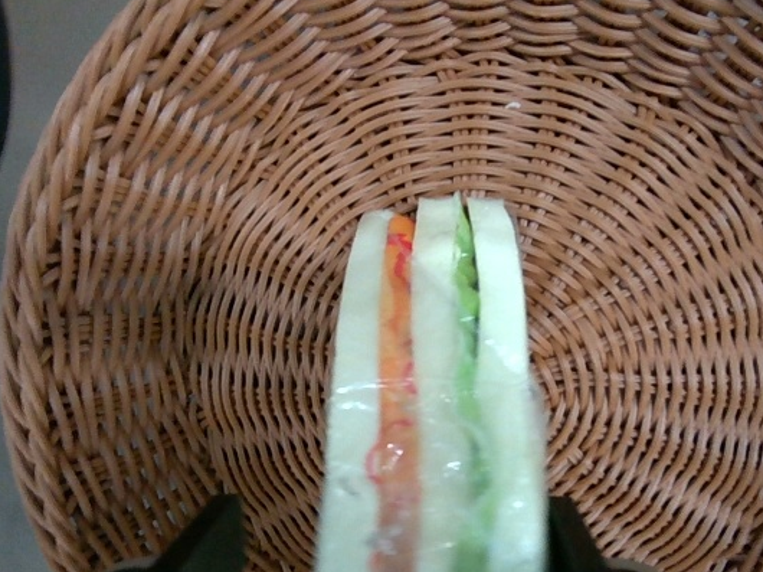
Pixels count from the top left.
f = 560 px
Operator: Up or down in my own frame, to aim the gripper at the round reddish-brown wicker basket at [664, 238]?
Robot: Up
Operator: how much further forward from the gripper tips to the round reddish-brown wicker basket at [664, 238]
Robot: 3.6cm
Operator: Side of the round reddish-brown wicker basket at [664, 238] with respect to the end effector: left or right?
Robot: Right
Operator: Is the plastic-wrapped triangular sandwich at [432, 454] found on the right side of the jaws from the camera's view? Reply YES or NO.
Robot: YES
